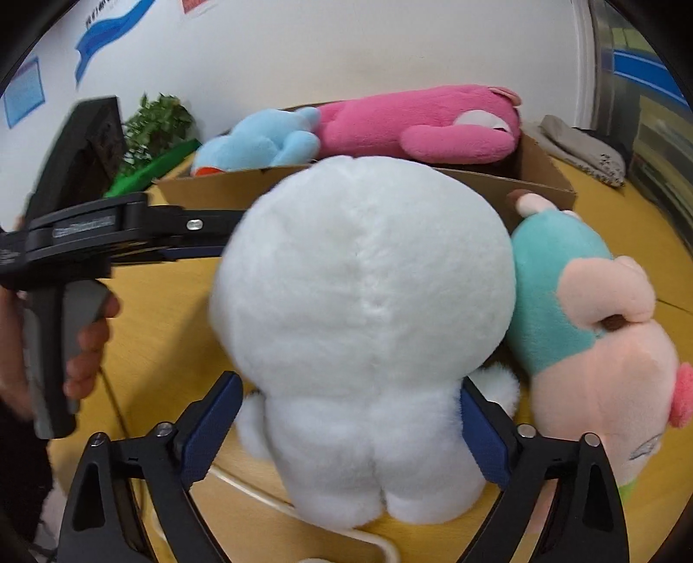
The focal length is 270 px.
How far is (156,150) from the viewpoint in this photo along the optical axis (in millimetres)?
897

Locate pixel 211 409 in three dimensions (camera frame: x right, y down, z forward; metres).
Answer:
(-0.047, 0.039, 0.081)

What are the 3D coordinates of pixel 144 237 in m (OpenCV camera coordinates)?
(-0.085, -0.027, 0.090)

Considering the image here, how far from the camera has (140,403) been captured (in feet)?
0.58

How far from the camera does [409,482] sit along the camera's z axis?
0.10 metres

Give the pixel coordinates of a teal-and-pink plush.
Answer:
(598, 347)

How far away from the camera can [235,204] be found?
230 mm

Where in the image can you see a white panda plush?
(364, 329)

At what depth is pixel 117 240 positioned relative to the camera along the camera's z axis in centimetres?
8.3

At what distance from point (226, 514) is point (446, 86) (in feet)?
1.62

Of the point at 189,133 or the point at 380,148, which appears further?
the point at 189,133

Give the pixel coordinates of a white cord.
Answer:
(303, 516)

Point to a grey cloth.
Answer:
(581, 152)

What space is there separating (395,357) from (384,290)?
26mm

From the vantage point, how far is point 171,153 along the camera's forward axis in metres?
0.92

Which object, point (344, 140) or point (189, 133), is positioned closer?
point (344, 140)

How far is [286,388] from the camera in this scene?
0.11 meters

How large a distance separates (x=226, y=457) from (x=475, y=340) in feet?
0.55

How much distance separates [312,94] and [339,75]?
0.13 metres

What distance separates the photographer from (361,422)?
101 millimetres

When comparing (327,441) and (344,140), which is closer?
(327,441)
